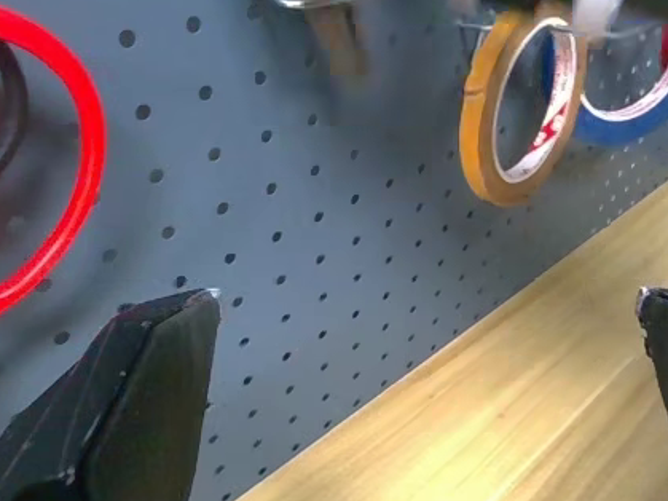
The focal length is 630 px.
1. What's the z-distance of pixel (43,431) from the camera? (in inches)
2.7
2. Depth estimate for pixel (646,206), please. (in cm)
54.7
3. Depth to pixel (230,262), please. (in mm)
270
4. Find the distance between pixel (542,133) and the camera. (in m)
0.316
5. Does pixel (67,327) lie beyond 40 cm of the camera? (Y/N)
N
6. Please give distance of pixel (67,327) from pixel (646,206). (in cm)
49.5
